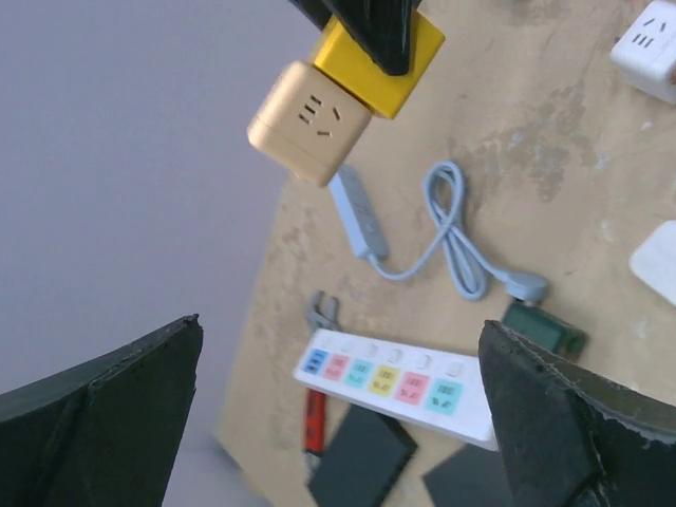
Quick one: depth of point (x=433, y=239)? I need it in centimetres. Reply in plain English.
Answer:
56cm, roughly.
How much distance separates the camera from the pale blue power strip at (x=359, y=217)? I need it in centimetres. Reply in plain English.
Answer:
It's roughly 62cm from the lens.
i need the depth for point (x=111, y=413)
I need it in centimetres. Reply in plain English.
Answer:
I'd estimate 10cm.
